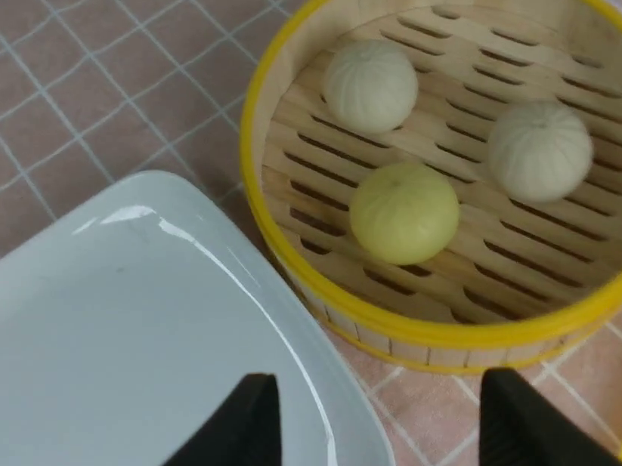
the point at x=37, y=349 z-depth = 0.387 m
the point at x=422, y=191 camera range = 0.332 m
the point at x=422, y=191 distance from the point at x=233, y=418 = 0.248 m
camera range to the point at x=614, y=82 = 0.377 m
the point at x=563, y=340 distance to camera = 0.312 m
